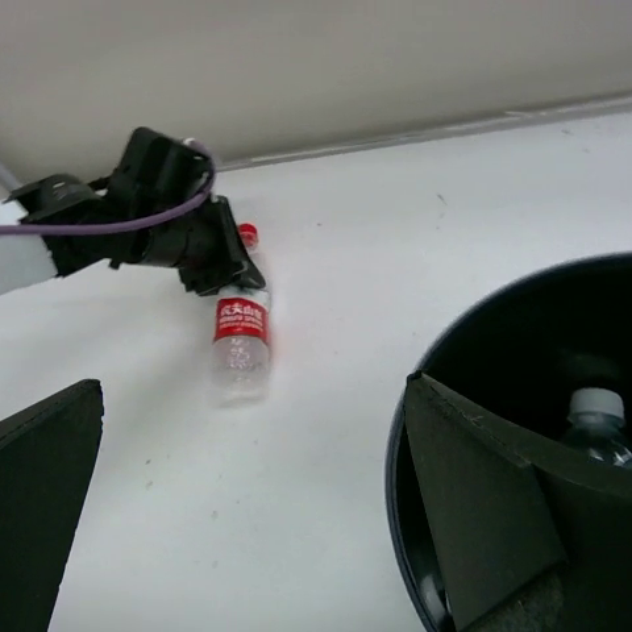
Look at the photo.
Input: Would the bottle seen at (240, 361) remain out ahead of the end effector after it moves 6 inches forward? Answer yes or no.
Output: yes
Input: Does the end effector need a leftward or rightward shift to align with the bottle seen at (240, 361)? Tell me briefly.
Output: To reach the bottle seen at (240, 361), the hand has to go left.
